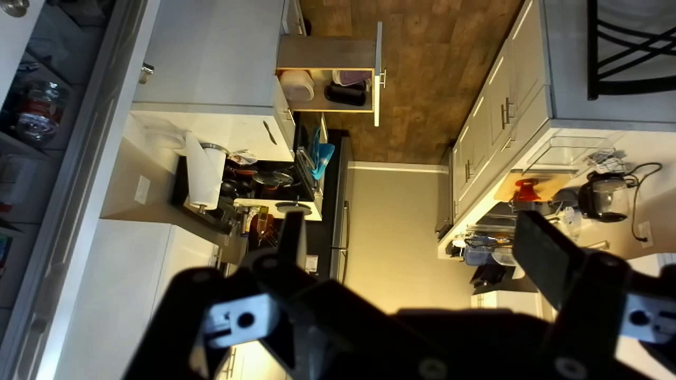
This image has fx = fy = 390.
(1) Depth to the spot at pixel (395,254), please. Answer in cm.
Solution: 458.0 centimetres
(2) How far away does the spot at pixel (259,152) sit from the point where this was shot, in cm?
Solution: 221.6 centimetres
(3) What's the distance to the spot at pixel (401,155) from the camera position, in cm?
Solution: 498.1 centimetres
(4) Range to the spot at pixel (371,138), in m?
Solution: 4.590 metres
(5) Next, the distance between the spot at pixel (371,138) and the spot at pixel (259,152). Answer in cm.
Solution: 254.6 centimetres
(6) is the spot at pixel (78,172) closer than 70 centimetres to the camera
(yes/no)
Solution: no
